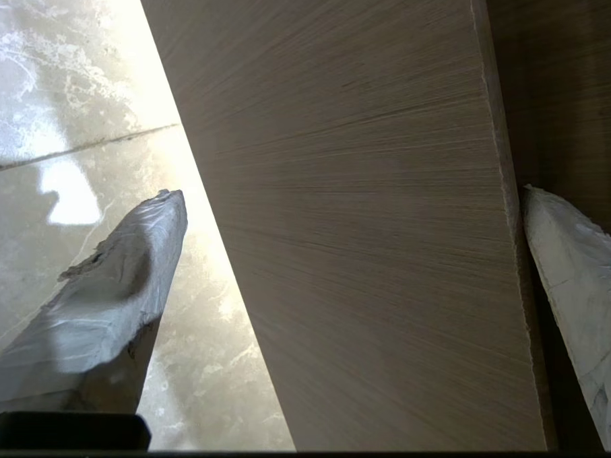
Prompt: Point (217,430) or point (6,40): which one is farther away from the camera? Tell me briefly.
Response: Point (217,430) lies farther out.

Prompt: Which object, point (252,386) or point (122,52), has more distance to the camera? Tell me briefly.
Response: It would be point (252,386).

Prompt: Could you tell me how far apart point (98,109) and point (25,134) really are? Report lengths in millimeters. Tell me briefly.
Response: Looks like 72 mm.

